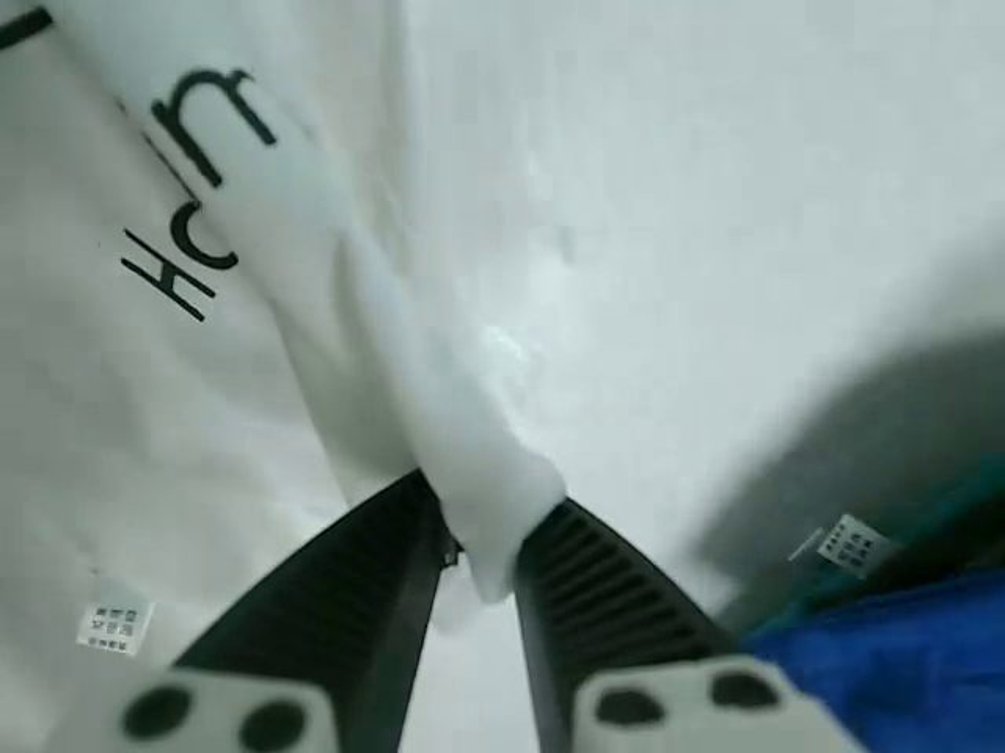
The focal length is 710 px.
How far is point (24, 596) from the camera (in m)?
0.220
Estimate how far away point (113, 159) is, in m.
0.153
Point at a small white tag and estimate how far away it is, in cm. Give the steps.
Position in the image: (856, 548)
Edges: (845, 569), (871, 527)
Size in the image = √((871 − 845)² + (569 − 527)²) = 49 px
Physical size ≈ 1.3 cm
Depth = focal length × physical size / size in the image = 710 × 1.3 / 49 = 18.8 cm
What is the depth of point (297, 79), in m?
0.139
